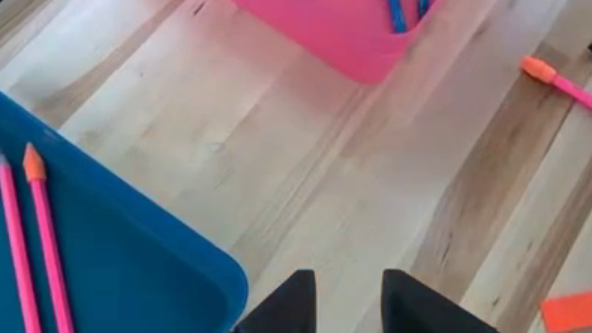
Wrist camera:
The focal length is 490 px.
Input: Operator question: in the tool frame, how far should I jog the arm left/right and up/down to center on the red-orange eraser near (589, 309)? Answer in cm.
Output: You'd move 16.4 cm right and 10.7 cm down.
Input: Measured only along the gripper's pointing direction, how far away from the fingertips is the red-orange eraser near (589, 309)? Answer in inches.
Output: Roughly 6.6 in ahead of the tips.
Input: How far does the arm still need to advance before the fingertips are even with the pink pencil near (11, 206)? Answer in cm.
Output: 17.3 cm or so.
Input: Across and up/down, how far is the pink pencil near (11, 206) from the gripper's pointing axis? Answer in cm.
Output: It's 19.0 cm left and 4.0 cm down.
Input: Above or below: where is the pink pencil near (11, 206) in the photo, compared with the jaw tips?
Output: In the photo, the pink pencil near (11, 206) is above the jaw tips.
